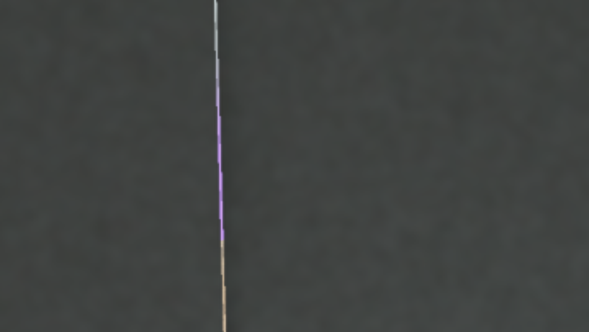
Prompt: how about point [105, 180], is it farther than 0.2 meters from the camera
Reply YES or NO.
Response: YES

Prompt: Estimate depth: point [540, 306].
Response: About 0.529 meters

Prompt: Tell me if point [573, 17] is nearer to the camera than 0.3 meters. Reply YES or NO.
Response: NO

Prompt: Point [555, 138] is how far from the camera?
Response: About 0.522 meters

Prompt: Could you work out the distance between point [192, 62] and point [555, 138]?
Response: About 0.158 meters

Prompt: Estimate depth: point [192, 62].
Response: About 0.507 meters

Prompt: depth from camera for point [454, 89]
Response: About 0.518 meters

